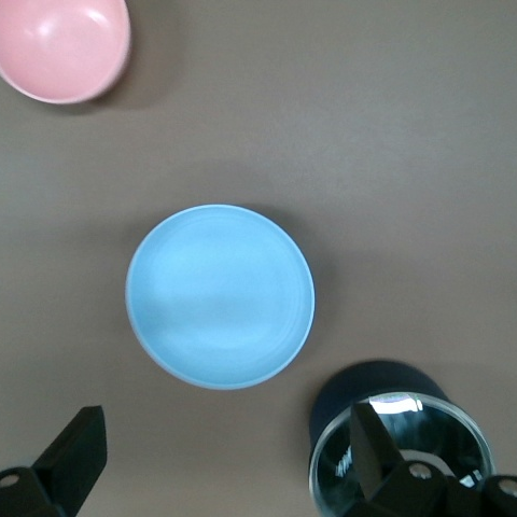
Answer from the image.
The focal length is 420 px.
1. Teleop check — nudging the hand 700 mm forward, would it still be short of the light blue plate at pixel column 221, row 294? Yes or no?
No
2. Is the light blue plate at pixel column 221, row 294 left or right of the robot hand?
left
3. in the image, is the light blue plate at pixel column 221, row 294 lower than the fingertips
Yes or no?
No
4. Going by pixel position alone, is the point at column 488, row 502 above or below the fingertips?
Below
